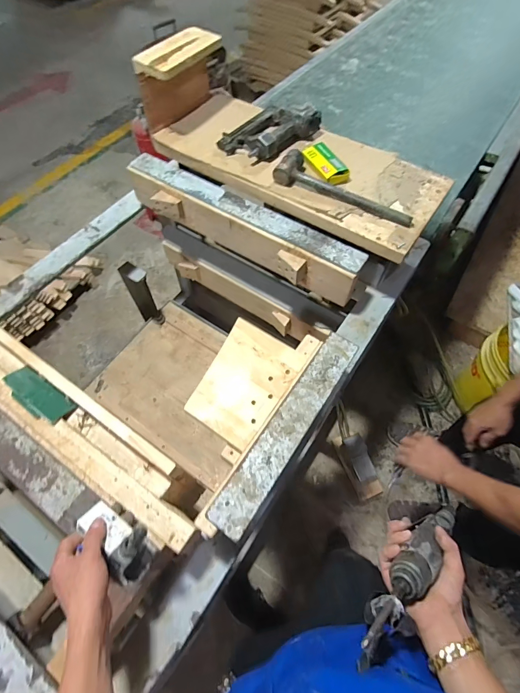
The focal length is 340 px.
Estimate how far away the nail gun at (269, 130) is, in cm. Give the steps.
Edges: (227, 155), (314, 108)
Real size across the line of sight ≈ 25.6 cm
Apparent size = √((314 − 227)² + (155 − 108)²) = 99 px
Depth = focal length × real size ÷ apparent size = 340 × 25.6 ÷ 99 = 87.9 cm
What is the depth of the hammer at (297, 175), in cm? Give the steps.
Edges: (272, 170), (412, 217)
Real size across the line of sight ≈ 33.7 cm
Apparent size = √((412 − 272)² + (217 − 170)²) = 148 px
Depth = focal length × real size ÷ apparent size = 340 × 33.7 ÷ 148 = 77.4 cm
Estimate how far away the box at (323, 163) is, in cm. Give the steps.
Edges: (308, 146), (344, 183)
Real size across the line of sight ≈ 12.7 cm
Apparent size = √((344 − 308)² + (183 − 146)²) = 52 px
Depth = focal length × real size ÷ apparent size = 340 × 12.7 ÷ 52 = 83.0 cm
